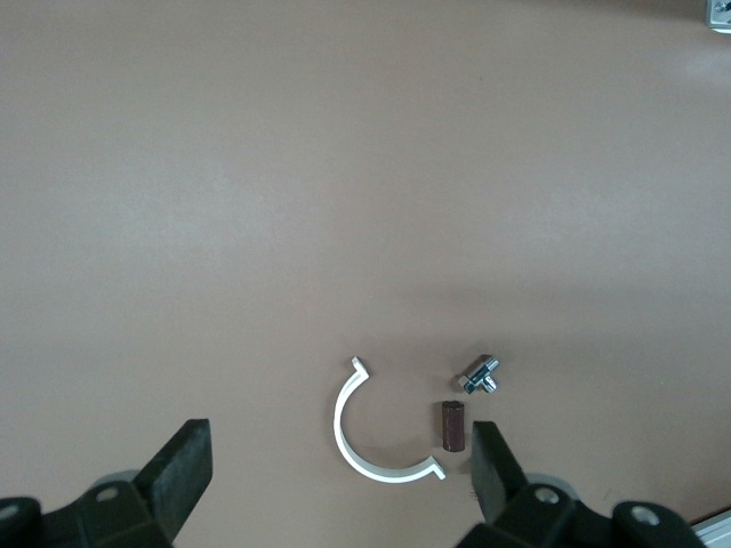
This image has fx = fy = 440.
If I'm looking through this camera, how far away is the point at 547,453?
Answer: 24.3 inches
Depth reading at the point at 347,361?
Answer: 23.3 inches
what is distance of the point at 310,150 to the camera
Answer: 22.5 inches
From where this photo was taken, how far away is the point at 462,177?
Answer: 23.0 inches
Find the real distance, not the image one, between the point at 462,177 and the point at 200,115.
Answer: 13.6 inches
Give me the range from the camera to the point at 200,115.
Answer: 22.1 inches
